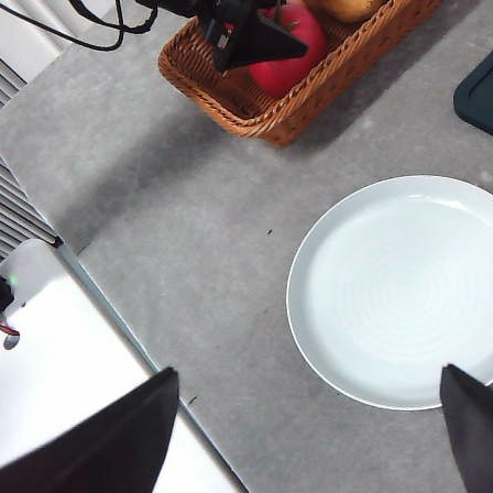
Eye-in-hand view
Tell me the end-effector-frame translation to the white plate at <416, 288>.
right: 0.081 m, down: 0.083 m, forward: 0.240 m

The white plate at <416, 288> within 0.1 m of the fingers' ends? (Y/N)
N

